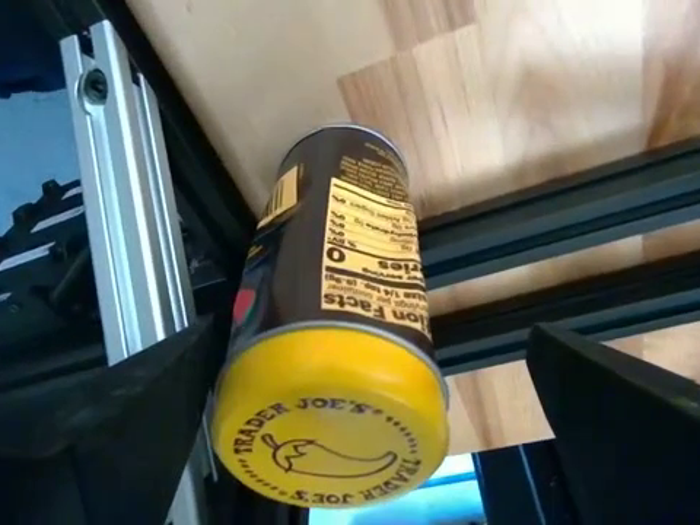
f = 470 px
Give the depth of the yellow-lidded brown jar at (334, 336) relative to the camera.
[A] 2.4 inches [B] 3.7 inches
B

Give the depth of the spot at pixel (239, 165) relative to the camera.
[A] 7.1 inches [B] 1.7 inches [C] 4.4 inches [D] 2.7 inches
A

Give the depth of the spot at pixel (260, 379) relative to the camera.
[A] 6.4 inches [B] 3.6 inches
B

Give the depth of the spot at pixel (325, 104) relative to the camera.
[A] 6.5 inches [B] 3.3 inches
A

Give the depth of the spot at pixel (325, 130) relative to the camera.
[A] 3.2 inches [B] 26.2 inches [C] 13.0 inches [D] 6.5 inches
D

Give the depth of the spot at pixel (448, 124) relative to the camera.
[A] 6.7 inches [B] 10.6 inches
A

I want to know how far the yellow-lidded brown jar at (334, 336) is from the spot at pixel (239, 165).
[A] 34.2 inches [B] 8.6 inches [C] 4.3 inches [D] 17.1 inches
C

